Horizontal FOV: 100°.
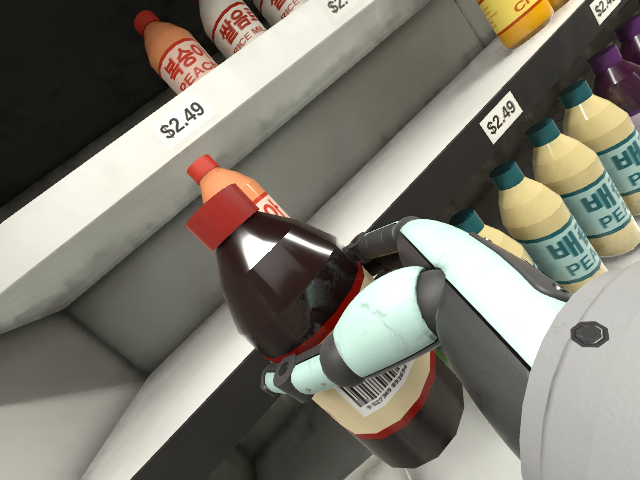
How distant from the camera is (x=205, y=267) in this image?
569 mm

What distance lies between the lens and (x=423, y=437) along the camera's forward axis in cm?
12.3

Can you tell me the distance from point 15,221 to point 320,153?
526 millimetres

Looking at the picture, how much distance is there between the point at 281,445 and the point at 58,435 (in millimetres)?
394

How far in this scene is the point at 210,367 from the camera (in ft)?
0.916

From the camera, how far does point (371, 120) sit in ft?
2.243

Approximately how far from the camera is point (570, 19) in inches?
12.78

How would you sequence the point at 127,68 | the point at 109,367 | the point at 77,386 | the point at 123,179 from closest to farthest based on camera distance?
the point at 123,179 < the point at 77,386 < the point at 127,68 < the point at 109,367

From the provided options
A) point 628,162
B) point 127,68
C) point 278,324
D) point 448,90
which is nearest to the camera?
point 278,324

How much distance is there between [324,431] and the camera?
51.5 cm

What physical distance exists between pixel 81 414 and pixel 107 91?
496 mm

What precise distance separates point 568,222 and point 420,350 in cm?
37.3

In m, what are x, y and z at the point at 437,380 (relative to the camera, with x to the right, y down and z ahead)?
(0.057, 0.068, 0.129)

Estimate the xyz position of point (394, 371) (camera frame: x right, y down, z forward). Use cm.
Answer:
(3.3, 5.8, 11.8)

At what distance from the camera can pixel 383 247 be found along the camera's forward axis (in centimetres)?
13.1

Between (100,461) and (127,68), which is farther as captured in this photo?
(127,68)

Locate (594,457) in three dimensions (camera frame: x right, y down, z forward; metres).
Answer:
(0.030, 0.024, 0.029)

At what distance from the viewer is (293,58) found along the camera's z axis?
1.004 ft

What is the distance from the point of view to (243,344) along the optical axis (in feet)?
0.854

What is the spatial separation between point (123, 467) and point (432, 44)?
101.9cm

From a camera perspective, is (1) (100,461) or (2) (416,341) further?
(1) (100,461)

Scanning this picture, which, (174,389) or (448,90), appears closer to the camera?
(174,389)

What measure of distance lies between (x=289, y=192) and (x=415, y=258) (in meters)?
0.555
